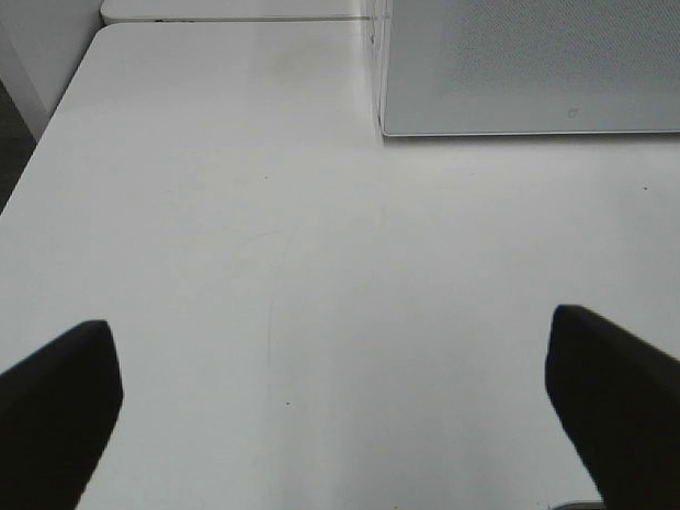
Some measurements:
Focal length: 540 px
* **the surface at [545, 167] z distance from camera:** 20.2 in
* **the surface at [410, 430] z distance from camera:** 14.3 in
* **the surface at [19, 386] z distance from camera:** 3.6 in
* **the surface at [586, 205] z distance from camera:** 19.0 in
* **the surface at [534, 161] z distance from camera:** 20.5 in
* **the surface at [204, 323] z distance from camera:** 16.4 in
